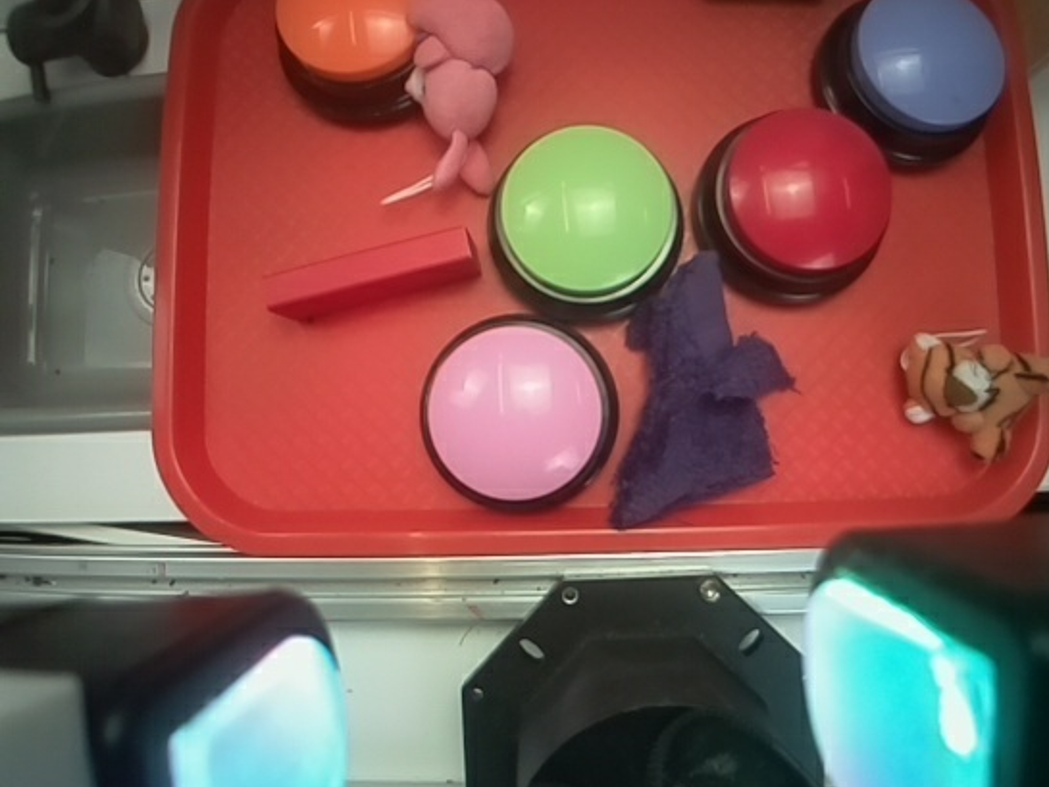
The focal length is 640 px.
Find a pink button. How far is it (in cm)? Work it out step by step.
Position in the image: (520, 410)
Edges: (420, 412), (614, 412)
Span in pixels = 614 - 420 = 194 px
Real span: about 8.1 cm
Depth = focal length * real span / span in pixels = 640 * 8.1 / 194 = 26.7 cm
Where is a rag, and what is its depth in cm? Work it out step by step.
Position in the image: (703, 397)
Edges: (697, 503), (720, 265)
Span in pixels = sqrt((720 - 697)^2 + (503 - 265)^2) = 239 px
Real span: about 10.2 cm
Depth = focal length * real span / span in pixels = 640 * 10.2 / 239 = 27.3 cm
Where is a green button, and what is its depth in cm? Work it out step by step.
Position in the image: (588, 214)
Edges: (518, 290), (654, 154)
Span in pixels = sqrt((654 - 518)^2 + (290 - 154)^2) = 192 px
Real span: about 8.0 cm
Depth = focal length * real span / span in pixels = 640 * 8.0 / 192 = 26.7 cm
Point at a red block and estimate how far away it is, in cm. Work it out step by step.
Position in the image: (372, 276)
Edges: (268, 302), (475, 249)
Span in pixels = sqrt((475 - 268)^2 + (302 - 249)^2) = 214 px
Real span: about 8.9 cm
Depth = focal length * real span / span in pixels = 640 * 8.9 / 214 = 26.6 cm
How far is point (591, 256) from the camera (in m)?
0.261
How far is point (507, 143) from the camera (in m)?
0.294
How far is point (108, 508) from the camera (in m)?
0.282
